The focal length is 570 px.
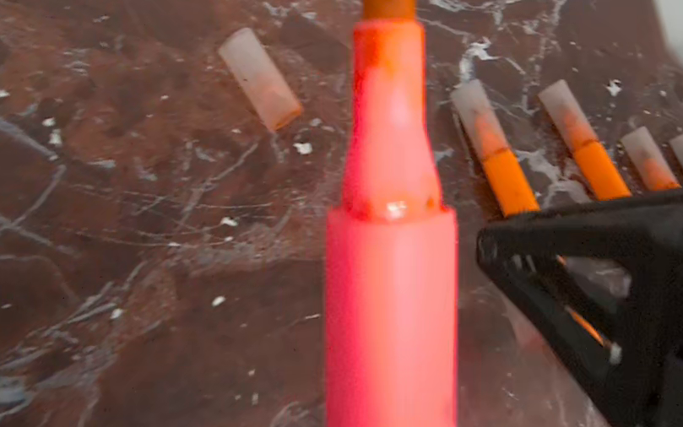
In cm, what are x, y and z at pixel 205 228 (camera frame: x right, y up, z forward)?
(-4.6, -0.4, 20.5)

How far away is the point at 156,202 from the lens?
0.657 ft

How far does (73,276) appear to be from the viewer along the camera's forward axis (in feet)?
0.604

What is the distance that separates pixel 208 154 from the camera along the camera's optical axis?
0.697 ft

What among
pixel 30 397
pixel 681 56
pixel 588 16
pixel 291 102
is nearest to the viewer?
pixel 681 56

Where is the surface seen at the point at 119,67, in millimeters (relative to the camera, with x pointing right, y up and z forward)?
(-79, 50, 207)

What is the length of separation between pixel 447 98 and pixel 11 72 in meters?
0.179

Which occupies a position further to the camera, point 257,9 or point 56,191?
point 257,9

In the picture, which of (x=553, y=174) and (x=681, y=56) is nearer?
(x=681, y=56)

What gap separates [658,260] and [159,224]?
154 millimetres

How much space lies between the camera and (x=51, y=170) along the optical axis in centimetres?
18.9

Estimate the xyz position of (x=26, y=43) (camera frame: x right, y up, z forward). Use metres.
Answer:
(-0.105, 0.054, 0.196)

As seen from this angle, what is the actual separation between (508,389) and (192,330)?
13.0 centimetres

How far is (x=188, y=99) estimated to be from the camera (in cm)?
21.5

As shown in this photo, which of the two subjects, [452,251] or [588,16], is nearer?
[452,251]

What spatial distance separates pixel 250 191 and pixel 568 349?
0.122m

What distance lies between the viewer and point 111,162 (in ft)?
0.647

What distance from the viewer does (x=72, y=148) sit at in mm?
193

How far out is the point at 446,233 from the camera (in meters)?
0.061

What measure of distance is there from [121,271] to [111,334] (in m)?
0.018

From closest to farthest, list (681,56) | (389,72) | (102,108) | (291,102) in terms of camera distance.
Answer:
(389,72) < (681,56) < (102,108) < (291,102)

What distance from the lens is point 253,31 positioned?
0.235 metres
